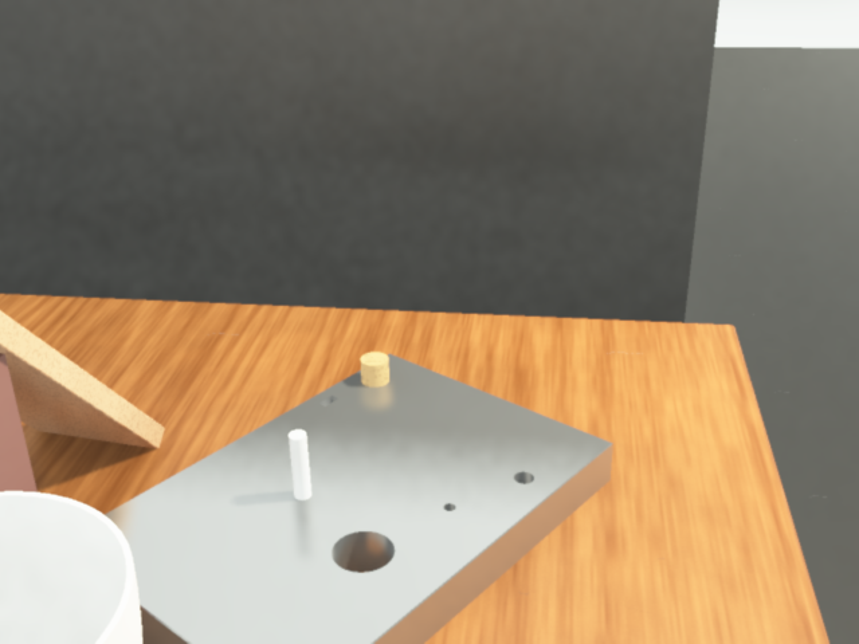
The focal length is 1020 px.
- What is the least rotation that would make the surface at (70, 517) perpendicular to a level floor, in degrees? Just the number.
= 1
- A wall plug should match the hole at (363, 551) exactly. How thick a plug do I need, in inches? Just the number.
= 1.0
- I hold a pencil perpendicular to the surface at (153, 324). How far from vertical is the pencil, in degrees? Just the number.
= 0
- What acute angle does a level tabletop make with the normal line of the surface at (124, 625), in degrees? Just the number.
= 1
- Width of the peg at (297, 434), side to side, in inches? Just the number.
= 0.3
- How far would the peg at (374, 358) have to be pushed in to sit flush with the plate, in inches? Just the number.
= 0.5
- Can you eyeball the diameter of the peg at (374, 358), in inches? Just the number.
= 0.6
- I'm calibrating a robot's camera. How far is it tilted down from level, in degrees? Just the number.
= 27
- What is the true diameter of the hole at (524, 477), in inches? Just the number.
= 0.4
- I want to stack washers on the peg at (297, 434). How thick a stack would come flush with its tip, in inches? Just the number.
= 1.2
